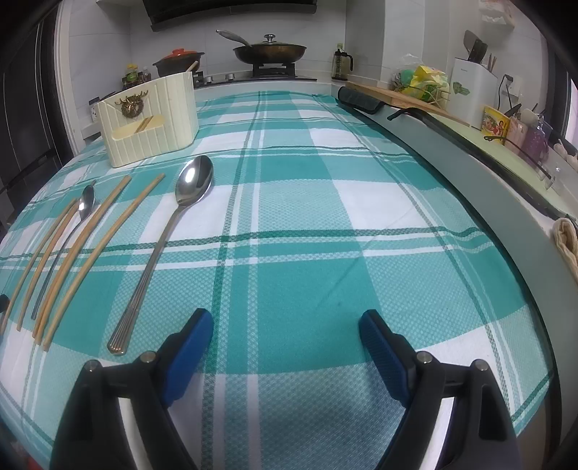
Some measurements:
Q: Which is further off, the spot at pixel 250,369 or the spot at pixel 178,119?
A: spot at pixel 178,119
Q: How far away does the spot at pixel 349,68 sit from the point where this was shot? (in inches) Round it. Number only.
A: 32
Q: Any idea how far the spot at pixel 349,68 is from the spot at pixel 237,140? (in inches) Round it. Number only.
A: 39
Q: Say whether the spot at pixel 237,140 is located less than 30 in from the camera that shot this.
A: yes
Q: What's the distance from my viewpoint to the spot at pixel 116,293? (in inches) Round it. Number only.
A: 5
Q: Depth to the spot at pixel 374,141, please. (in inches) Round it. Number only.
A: 12
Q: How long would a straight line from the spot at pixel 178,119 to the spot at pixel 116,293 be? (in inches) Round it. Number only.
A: 10
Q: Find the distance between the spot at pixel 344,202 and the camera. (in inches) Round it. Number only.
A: 7
